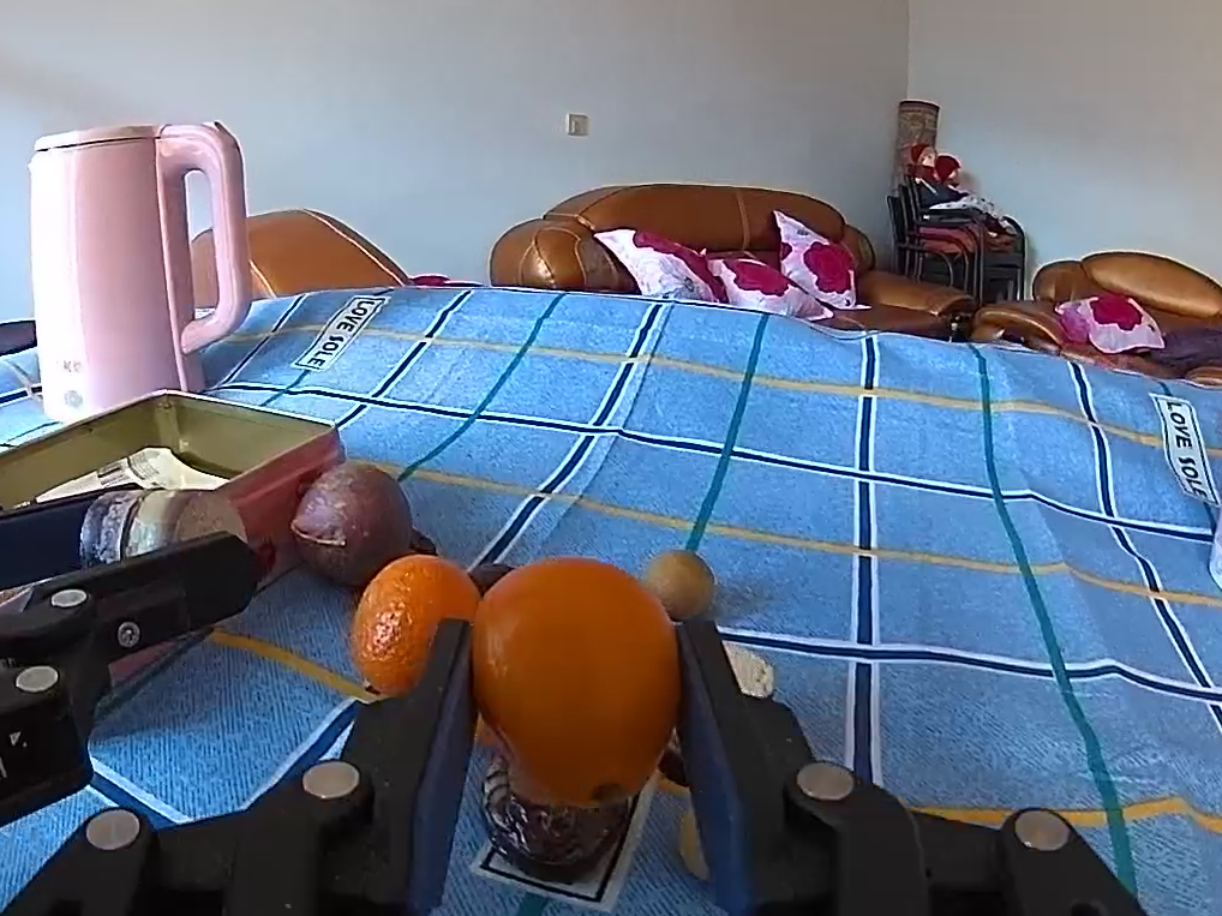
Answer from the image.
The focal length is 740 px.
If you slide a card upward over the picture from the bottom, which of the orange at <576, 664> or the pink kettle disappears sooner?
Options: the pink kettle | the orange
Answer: the orange
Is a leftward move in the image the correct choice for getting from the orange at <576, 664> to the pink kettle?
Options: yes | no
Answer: yes
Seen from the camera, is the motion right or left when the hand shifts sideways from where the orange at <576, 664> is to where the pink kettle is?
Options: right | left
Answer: left
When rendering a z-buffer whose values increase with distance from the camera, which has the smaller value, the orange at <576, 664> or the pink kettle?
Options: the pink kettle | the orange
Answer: the orange
